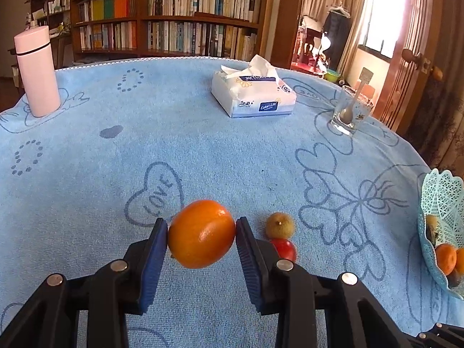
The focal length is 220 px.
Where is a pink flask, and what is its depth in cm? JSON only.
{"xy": [33, 42], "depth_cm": 22.4}
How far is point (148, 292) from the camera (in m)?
0.071
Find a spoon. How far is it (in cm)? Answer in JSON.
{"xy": [346, 115], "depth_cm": 33.1}
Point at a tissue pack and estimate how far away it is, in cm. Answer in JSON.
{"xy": [244, 96], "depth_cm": 31.1}
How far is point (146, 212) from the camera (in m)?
0.199
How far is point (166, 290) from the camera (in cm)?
14.9
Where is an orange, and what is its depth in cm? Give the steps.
Pixel: (202, 230)
Opposite edges: (175, 258), (226, 209)
Span in pixels = √((226 − 175)² + (258 − 209)²) = 71 px
Actual span ≈ 3.9 cm
Distance = focal length × actual span / span in pixels = 220 × 3.9 / 71 = 12.1 cm
